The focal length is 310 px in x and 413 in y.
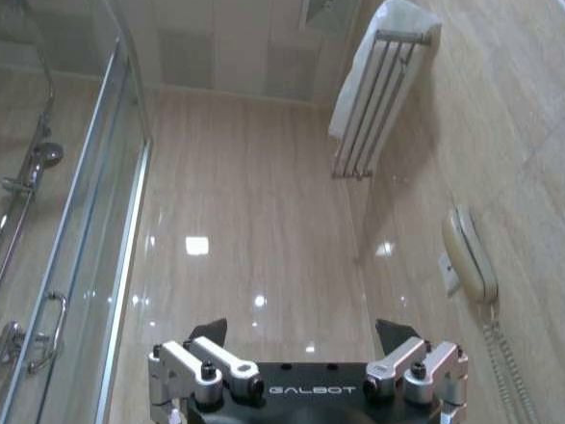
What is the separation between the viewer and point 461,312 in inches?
35.27

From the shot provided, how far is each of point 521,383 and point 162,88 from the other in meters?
1.950

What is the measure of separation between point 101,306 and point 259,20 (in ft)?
4.266

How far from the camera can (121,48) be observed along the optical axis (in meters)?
1.347

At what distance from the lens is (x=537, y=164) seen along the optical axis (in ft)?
2.257

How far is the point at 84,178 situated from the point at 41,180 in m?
0.704

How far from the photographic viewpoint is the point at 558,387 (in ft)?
2.043

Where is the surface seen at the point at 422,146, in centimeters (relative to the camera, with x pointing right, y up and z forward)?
(50.3, 17.6, 112.2)

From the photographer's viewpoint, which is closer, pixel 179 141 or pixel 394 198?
pixel 394 198

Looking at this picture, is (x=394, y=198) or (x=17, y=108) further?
(x=17, y=108)

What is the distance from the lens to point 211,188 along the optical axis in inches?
65.18

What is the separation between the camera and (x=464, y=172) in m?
0.908

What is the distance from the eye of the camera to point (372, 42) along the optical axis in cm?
106.0

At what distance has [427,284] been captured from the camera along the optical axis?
1058 mm

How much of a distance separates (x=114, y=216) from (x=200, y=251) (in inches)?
15.32

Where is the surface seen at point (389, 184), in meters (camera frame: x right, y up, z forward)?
(0.461, 0.089, 1.343)

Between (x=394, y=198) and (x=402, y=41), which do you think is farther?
(x=394, y=198)

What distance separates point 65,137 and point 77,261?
0.942 m

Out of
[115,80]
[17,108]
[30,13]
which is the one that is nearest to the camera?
[115,80]

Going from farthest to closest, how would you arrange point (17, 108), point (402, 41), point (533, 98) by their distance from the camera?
point (17, 108) → point (402, 41) → point (533, 98)

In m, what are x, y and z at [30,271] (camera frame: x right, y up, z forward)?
(-1.054, -0.186, 1.299)

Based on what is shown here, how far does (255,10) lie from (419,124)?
1007 millimetres

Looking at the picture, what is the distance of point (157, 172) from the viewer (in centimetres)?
164.0
